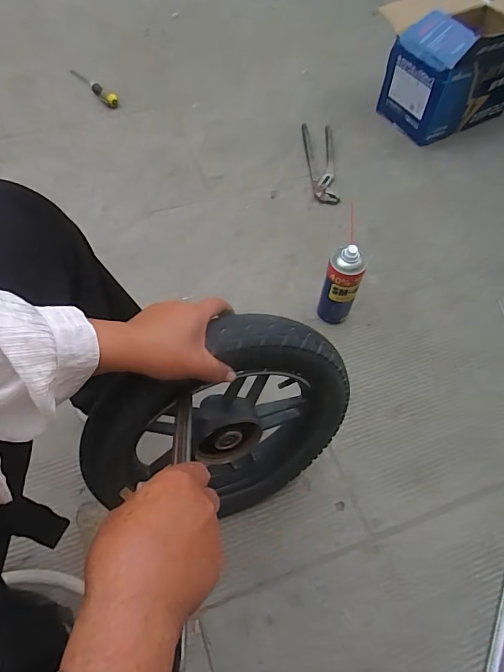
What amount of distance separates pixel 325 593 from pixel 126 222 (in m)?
0.837

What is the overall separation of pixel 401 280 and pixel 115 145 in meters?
0.813

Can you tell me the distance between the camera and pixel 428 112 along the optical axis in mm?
1174

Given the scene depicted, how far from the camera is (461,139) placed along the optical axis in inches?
48.99

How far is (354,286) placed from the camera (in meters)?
0.782

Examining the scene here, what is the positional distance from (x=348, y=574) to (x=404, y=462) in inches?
7.85

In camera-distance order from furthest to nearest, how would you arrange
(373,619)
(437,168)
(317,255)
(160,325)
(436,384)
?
1. (437,168)
2. (317,255)
3. (436,384)
4. (373,619)
5. (160,325)

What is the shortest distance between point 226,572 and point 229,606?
0.142ft

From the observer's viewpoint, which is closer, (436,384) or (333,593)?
(333,593)

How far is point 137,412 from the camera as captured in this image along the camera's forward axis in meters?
0.442

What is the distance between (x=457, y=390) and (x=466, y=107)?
830 mm

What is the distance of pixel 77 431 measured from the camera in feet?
2.448

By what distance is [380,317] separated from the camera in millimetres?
902

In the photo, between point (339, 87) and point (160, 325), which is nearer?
point (160, 325)

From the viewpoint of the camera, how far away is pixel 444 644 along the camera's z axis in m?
0.614

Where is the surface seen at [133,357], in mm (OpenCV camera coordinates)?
(-102, 18, 383)

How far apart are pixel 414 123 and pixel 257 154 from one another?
1.443 feet

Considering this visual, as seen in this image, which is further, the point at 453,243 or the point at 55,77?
the point at 55,77

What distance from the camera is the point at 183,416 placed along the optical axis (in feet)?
1.440

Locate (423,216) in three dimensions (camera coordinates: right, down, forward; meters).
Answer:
(0.413, -0.288, 1.068)

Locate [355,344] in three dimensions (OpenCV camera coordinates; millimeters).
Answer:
(202, 17, 868)

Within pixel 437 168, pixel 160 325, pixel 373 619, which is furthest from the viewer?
pixel 437 168

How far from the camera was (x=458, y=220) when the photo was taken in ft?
3.454
